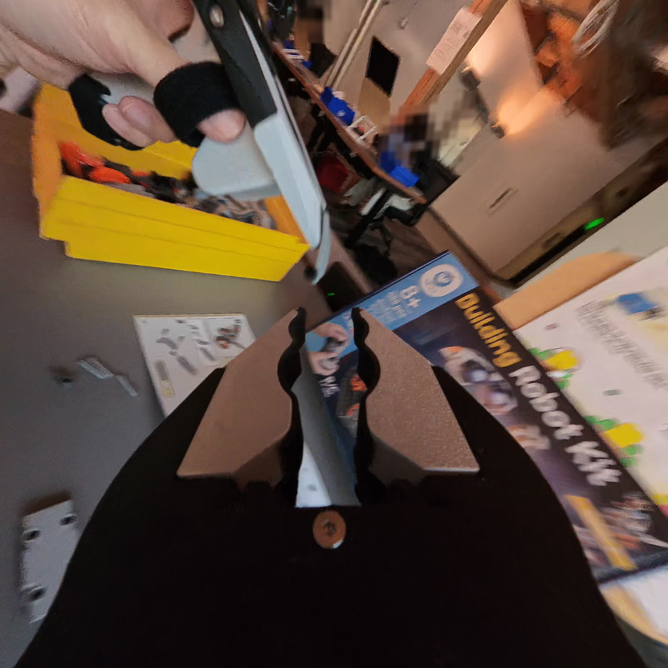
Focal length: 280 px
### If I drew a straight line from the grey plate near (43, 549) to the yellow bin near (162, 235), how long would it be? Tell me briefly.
About 28.2 cm, straight-line.

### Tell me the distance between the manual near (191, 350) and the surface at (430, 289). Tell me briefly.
Around 28.6 cm, point to point.

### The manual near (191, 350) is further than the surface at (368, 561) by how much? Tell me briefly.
Just about 26.3 cm.

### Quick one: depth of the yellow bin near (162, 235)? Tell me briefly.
Somewhere near 31.4 cm.

